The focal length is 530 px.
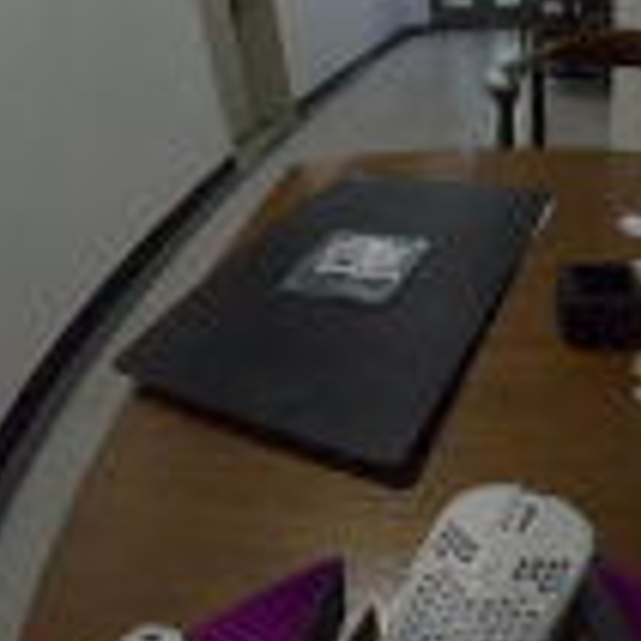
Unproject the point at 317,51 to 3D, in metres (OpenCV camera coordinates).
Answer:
(-0.147, -2.151, 3.874)

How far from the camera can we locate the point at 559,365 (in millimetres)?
273

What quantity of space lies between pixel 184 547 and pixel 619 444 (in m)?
0.223

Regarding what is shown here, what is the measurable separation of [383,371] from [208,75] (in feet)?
8.738

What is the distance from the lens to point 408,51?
5.338 metres

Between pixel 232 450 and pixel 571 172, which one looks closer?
pixel 232 450

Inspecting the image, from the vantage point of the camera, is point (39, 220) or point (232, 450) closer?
point (232, 450)

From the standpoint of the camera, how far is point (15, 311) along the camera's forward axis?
150.2cm

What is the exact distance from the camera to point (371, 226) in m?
0.434

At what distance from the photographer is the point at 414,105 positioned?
11.101 feet

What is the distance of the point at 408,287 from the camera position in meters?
0.351

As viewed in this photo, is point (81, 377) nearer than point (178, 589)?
No

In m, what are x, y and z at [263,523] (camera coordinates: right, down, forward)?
(-0.032, 0.096, 0.244)

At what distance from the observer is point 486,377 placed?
280mm

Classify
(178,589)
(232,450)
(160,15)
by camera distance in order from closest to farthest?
(178,589) → (232,450) → (160,15)

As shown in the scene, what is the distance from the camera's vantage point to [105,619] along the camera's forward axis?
219mm

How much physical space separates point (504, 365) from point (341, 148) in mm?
2816

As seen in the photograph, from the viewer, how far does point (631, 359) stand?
10.28 inches

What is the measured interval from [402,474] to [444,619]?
10.0cm

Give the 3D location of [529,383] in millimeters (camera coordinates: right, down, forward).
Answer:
(112, 34, 268)

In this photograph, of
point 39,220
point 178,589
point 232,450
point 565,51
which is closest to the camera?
point 178,589

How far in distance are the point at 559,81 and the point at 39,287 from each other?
3959 mm

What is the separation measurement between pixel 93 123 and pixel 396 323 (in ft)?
6.303
